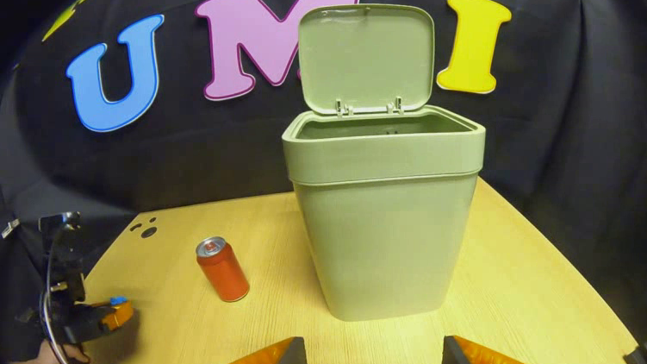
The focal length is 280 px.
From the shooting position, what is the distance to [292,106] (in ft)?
1.941

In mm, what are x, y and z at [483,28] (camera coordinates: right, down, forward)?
(320, -410, 452)

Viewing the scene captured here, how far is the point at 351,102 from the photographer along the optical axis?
38.9cm

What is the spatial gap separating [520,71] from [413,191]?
1.865ft

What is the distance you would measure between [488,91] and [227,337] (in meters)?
0.772

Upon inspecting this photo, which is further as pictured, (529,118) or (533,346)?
(529,118)

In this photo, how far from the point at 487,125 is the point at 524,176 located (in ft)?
0.827

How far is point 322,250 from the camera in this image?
288 mm

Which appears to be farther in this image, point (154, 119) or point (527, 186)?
point (527, 186)

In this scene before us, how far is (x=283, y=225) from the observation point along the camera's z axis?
62.3 cm

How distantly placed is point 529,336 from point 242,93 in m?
0.718

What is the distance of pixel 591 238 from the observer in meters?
0.502

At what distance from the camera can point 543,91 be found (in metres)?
0.524

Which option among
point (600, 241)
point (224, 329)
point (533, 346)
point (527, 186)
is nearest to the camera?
point (533, 346)

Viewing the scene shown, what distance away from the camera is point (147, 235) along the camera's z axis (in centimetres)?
67.7

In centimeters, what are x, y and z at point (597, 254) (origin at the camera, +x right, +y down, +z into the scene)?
(78.2, 19.4, 48.0)

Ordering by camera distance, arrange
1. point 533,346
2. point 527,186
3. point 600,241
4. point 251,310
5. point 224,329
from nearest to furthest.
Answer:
point 533,346
point 224,329
point 251,310
point 600,241
point 527,186

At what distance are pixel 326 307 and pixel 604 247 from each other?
31.10 inches

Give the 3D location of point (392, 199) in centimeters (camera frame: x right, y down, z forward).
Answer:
(6.3, 1.8, 25.0)

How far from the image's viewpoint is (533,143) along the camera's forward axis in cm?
61.7

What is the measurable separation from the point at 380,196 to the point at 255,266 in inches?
13.73

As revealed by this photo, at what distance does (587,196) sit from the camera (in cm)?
51.4

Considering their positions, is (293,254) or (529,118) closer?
(293,254)
